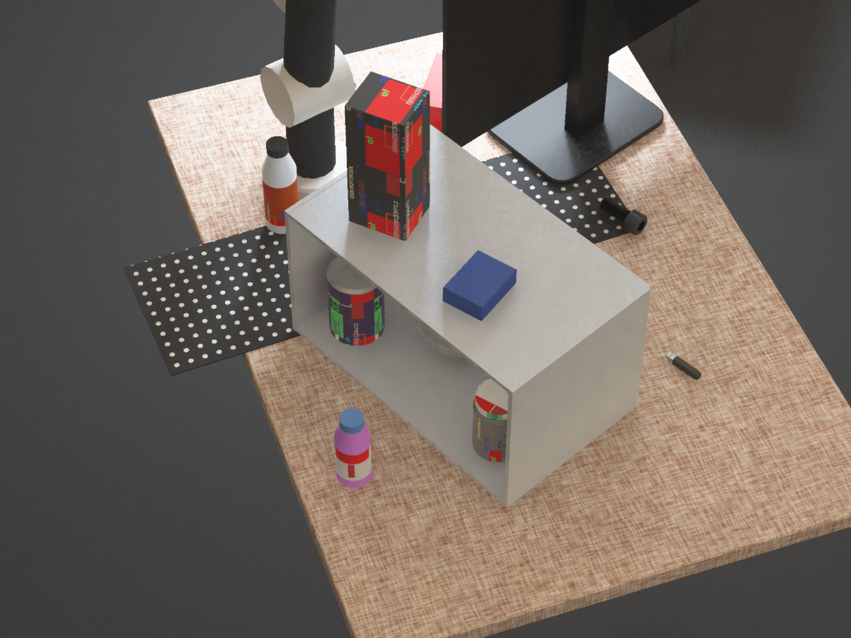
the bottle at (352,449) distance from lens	2.60 m
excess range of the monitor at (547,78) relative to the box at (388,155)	0.43 m
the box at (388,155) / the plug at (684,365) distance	0.52 m
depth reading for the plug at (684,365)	2.78 m
